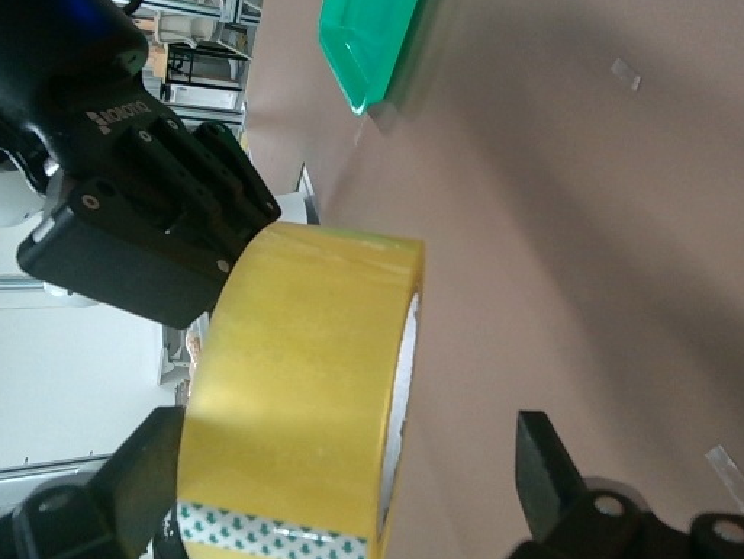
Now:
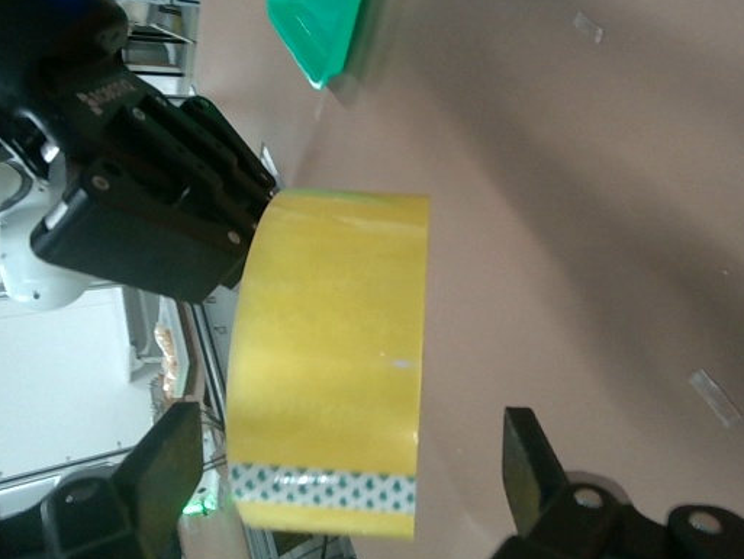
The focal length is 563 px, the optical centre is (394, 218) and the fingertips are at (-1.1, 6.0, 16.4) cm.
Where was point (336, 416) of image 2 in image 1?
[291, 465]
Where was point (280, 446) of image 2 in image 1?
[231, 490]
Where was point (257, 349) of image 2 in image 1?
[219, 384]
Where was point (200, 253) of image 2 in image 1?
[186, 279]
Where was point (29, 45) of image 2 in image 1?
[43, 64]
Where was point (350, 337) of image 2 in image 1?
[314, 382]
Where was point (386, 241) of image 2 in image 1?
[366, 285]
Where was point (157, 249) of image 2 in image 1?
[139, 266]
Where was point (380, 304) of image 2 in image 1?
[345, 348]
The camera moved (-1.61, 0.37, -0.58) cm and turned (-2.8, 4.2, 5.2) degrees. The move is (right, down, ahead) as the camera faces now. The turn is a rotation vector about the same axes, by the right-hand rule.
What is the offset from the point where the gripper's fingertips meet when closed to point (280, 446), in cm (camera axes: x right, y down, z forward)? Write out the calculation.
Match in image 1: (231, 490)
Lens distortion: small
Corrected for the turn = (231, 490) rotated by (2.8, -4.2, -5.2) degrees = (214, 478)
Disparity in x = 214 - 280 = -66 px
Pixels from centre = 214 - 394 = -180 px
Depth = (focal length × move right - pixels from centre × move ahead) / disparity = (563 × (-1.61) - (-180) × (-0.58)) / (-66) = (-906.43 - 104.4) / (-66) = -1010.83 / (-66) = 15.3 cm
Right of the camera = (x - centre x) × depth / focal length = (280 - 394) × 15.3 / 563 = -3.1 cm
Down from the camera = (y - centre y) × depth / focal length = (446 - 218) × 15.3 / 563 = 6.2 cm
Offset = (right, down, depth) - fingertips = (-3.1, 6.2, 15.3) - (-1.1, 6.0, 16.4) = (-2.0, 0.2, -1.1) cm
Between the fingers? maybe
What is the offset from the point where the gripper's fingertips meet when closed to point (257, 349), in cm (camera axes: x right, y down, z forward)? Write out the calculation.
Match in image 1: (219, 384)
Lens distortion: small
Corrected for the turn = (219, 384) rotated by (2.8, -4.2, -5.2) degrees = (190, 375)
Disparity in x = 190 - 257 = -67 px
Pixels from centre = 190 - 394 = -204 px
Depth = (focal length × move right - pixels from centre × move ahead) / disparity = (563 × (-1.61) - (-204) × (-0.58)) / (-67) = (-906.43 - 118.32) / (-67) = -1024.75 / (-67) = 15.3 cm
Right of the camera = (x - centre x) × depth / focal length = (257 - 394) × 15.3 / 563 = -3.7 cm
Down from the camera = (y - centre y) × depth / focal length = (349 - 218) × 15.3 / 563 = 3.6 cm
Offset = (right, down, depth) - fingertips = (-3.7, 3.6, 15.3) - (-1.1, 6.0, 16.4) = (-2.6, -2.4, -1.1) cm
Between the fingers? no
